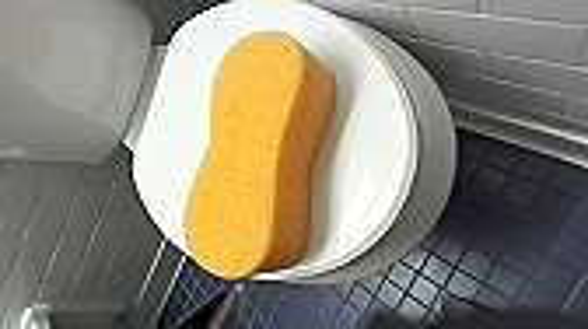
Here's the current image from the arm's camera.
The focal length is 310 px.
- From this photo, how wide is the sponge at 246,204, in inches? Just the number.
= 3.9
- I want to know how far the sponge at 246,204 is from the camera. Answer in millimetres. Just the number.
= 273
